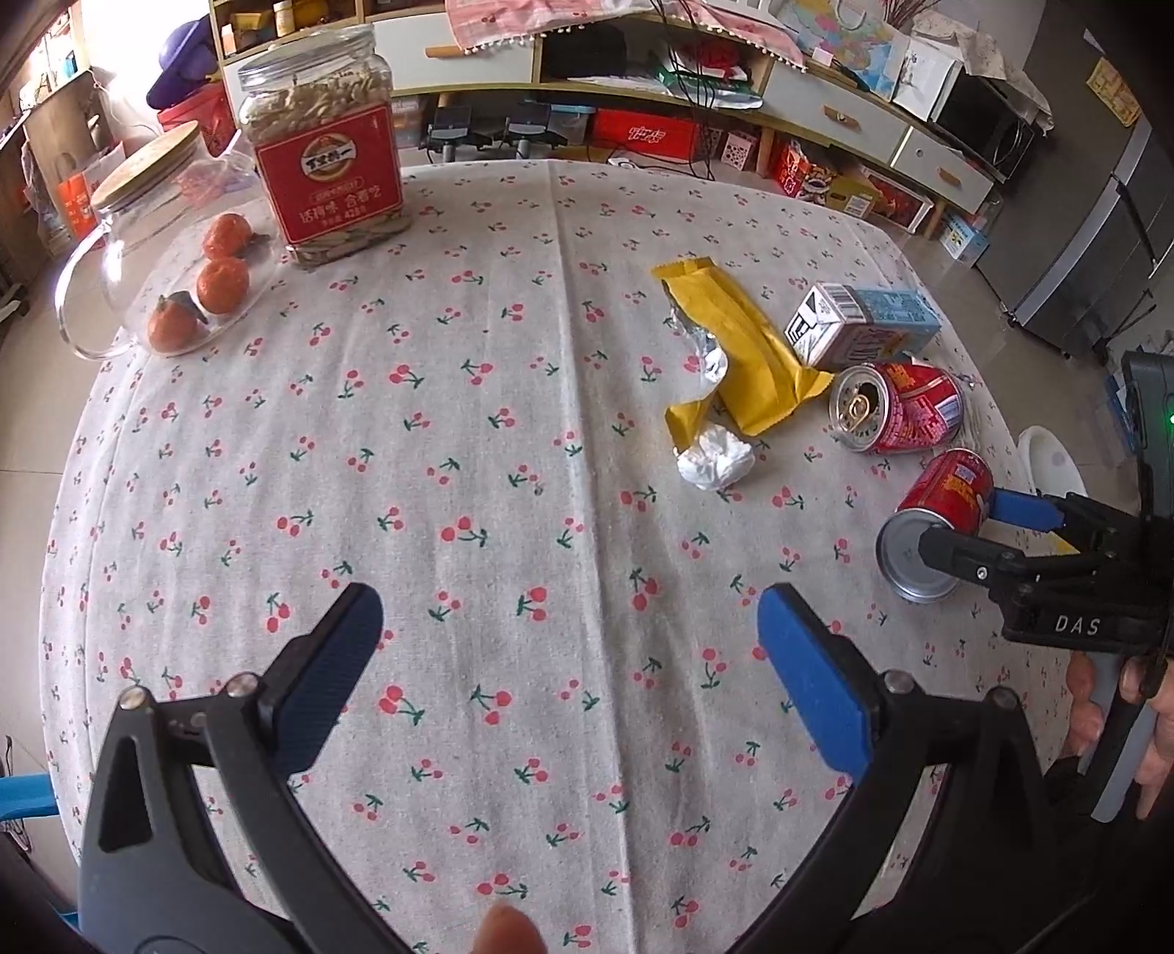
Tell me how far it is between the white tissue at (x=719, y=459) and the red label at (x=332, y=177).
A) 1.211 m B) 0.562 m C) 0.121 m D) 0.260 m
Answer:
D) 0.260 m
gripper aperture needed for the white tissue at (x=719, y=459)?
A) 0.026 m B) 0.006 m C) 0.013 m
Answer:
A) 0.026 m
